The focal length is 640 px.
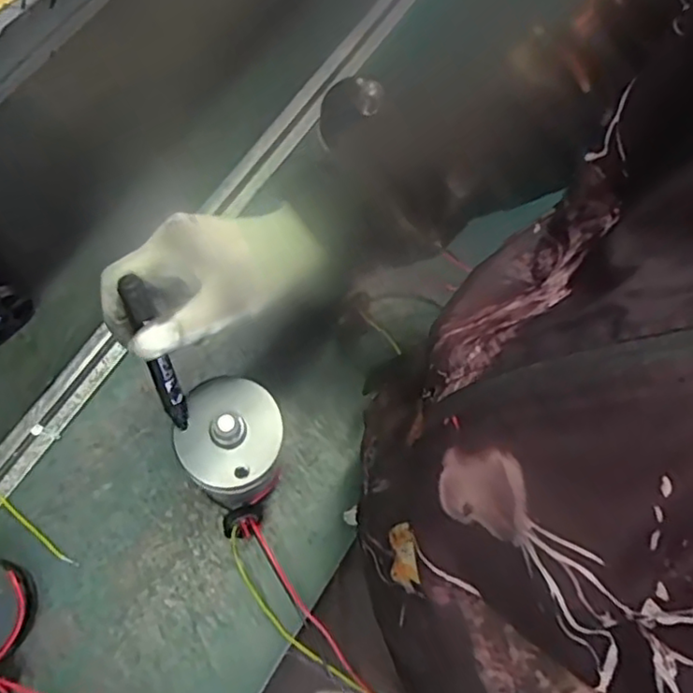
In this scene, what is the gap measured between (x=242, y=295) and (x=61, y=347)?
0.394 meters

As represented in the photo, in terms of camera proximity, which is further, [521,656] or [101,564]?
[101,564]

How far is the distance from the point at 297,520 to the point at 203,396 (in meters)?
0.238

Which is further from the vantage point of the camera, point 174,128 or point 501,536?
point 174,128

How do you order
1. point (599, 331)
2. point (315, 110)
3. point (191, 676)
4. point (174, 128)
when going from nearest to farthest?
point (599, 331)
point (191, 676)
point (315, 110)
point (174, 128)

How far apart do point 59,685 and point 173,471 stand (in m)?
0.208

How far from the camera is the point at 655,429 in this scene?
0.747ft

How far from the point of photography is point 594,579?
0.247 m

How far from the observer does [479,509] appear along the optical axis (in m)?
0.291

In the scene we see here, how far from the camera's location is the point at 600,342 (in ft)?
0.812

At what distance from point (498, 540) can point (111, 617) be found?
461 millimetres

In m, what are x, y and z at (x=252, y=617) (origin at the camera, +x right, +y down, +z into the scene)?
(-0.092, 0.251, 0.622)

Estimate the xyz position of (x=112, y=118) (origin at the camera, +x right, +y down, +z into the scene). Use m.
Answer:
(-0.319, -0.311, 0.816)

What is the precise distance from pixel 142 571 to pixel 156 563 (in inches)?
0.60

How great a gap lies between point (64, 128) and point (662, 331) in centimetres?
77.9

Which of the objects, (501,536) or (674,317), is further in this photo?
(501,536)

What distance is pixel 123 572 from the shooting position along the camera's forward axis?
2.035ft

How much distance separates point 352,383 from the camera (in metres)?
0.707

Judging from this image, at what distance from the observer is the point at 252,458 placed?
457 millimetres

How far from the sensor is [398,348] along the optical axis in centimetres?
71.6

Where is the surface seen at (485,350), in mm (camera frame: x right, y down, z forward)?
(60, 0, 294)

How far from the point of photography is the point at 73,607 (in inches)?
23.94

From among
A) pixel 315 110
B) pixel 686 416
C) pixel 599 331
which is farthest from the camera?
pixel 315 110
